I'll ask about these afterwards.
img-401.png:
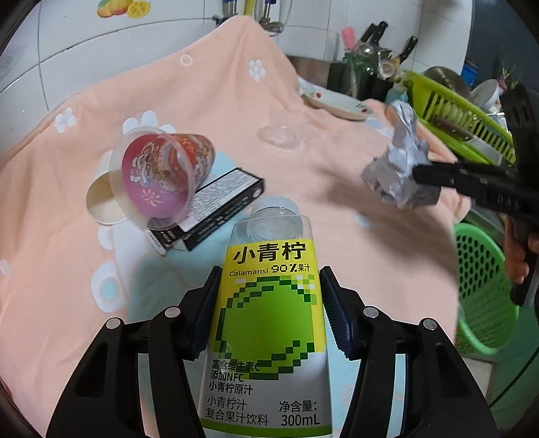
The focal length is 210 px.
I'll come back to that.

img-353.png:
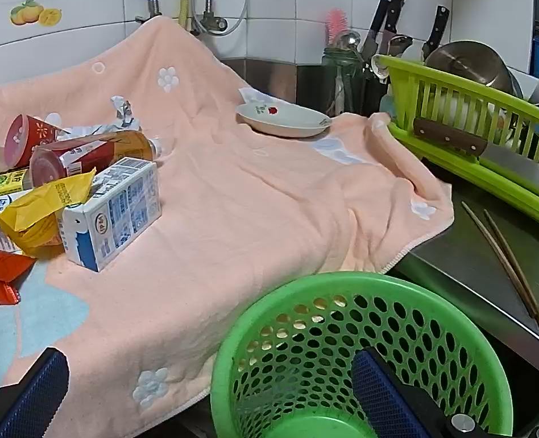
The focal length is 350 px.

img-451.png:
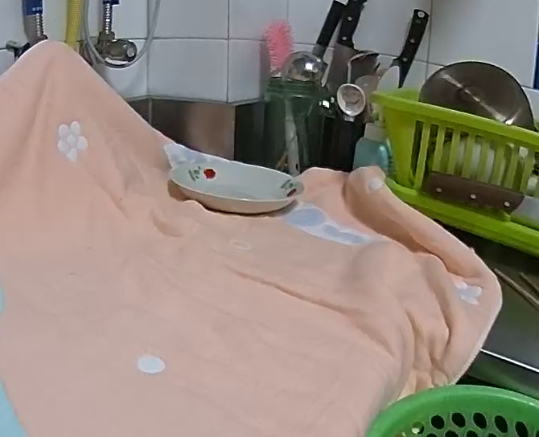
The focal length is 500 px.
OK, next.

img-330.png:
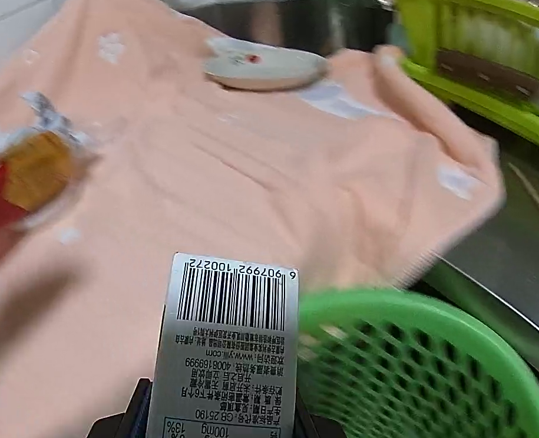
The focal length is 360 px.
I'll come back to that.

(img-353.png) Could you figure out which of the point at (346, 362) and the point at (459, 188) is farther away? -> point at (459, 188)
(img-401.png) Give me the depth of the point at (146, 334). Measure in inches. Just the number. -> 2.6
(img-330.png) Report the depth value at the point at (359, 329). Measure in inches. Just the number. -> 10.1
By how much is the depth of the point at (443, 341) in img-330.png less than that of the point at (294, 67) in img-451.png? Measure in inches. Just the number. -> 21.4
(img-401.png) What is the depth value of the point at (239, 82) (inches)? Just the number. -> 13.3
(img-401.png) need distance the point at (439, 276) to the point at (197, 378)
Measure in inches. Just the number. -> 10.2
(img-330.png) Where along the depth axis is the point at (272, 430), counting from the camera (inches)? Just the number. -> 3.3
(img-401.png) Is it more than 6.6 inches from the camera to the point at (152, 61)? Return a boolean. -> true
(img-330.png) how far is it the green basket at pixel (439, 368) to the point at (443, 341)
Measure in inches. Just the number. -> 1.1
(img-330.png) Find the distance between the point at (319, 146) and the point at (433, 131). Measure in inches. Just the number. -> 5.3
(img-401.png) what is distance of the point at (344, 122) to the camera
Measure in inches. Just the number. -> 15.7
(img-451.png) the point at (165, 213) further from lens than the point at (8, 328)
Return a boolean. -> true
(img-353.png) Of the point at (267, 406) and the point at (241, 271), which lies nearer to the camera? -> point at (241, 271)
